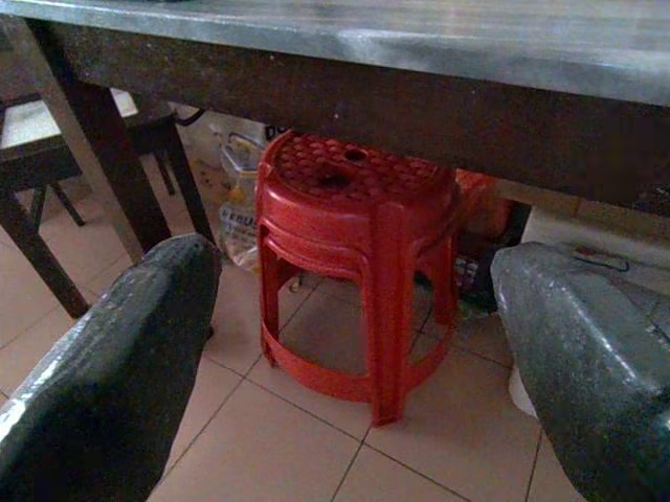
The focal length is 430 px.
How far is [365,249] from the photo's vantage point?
1.809 ft

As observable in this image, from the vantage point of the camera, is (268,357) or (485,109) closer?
(485,109)

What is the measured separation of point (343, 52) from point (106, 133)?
45.5cm

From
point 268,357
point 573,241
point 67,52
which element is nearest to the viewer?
point 67,52

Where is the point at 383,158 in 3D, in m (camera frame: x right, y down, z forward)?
(0.070, -0.127, 0.614)

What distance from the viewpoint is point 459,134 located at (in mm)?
276

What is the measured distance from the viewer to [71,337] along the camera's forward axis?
0.205ft

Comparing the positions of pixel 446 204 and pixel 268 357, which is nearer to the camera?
pixel 446 204

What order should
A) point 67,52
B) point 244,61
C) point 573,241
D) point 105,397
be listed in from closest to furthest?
point 105,397
point 244,61
point 67,52
point 573,241

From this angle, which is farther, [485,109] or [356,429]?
[356,429]

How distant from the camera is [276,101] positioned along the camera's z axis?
0.345 meters

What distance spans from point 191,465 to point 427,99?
2.543 feet

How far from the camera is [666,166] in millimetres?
225

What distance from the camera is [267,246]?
26.73 inches

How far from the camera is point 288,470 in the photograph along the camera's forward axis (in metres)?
0.756

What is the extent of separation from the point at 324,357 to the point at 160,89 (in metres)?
0.659

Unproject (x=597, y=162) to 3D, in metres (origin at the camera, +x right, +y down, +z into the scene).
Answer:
(0.150, -0.048, 0.242)

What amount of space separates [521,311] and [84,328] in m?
0.079

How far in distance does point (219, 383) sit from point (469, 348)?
20.99 inches

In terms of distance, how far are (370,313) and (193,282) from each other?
543mm

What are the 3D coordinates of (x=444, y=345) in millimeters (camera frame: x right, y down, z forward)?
(200, 182, 774)

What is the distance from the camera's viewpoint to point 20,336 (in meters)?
1.009

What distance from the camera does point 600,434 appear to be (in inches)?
2.51
